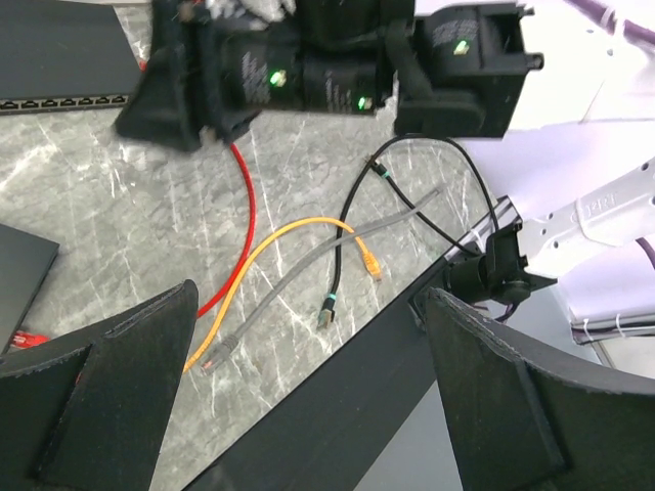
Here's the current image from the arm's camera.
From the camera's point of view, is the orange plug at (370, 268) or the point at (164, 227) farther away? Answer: orange plug at (370, 268)
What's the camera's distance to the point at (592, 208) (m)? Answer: 0.394
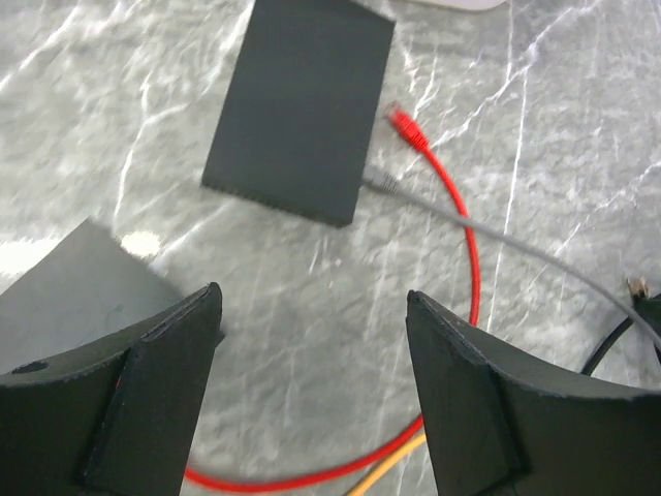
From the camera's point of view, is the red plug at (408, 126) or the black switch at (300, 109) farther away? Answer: red plug
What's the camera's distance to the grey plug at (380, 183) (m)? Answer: 0.289
